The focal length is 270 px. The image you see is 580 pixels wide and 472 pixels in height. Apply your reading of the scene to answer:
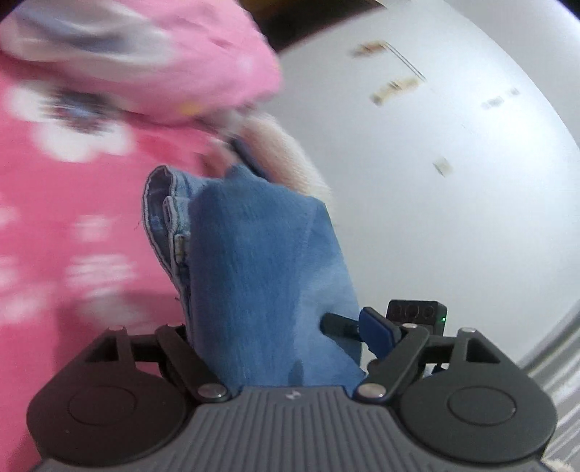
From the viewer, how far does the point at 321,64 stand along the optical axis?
1700 mm

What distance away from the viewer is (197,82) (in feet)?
1.484

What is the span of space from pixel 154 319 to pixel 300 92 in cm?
189.3

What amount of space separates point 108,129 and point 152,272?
10.28 inches

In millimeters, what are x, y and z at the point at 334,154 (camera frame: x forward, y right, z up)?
(1604, 271, 591)

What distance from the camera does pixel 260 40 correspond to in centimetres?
70.5

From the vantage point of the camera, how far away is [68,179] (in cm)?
23.5

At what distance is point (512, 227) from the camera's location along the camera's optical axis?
1254mm

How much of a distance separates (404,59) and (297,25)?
104.4cm

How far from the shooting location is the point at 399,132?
4.928 ft

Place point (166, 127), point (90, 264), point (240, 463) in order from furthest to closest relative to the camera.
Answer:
point (166, 127)
point (90, 264)
point (240, 463)

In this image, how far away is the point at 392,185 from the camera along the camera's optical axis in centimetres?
149.1

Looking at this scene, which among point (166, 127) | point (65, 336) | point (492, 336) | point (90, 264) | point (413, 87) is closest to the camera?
point (65, 336)

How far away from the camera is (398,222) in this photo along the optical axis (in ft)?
4.822

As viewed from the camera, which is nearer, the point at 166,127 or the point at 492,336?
the point at 166,127

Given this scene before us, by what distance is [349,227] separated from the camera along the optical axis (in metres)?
1.543

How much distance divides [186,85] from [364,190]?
127.8 cm

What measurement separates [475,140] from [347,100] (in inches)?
35.67

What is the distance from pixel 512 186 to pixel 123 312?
76.19 inches

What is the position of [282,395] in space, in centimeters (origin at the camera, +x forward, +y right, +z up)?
(6.0, -0.2, -3.6)

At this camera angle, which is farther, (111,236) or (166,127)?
(166,127)

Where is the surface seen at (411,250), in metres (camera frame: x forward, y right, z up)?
(1.443, 0.684, -0.006)

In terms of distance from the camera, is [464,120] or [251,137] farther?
[464,120]
